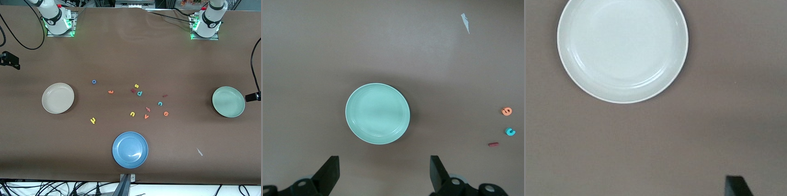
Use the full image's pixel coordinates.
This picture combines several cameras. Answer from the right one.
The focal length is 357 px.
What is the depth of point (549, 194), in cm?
62.7
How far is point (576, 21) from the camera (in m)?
0.546
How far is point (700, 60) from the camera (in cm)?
56.6
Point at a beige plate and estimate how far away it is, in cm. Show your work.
Position in the image: (623, 39)
Endpoints: (556, 39), (689, 39)
Span in the image = 689 - 556 = 133 px
Real span ~ 20.0 cm
Depth = focal length * real span / span in the image = 357 * 20.0 / 133 = 53.7 cm
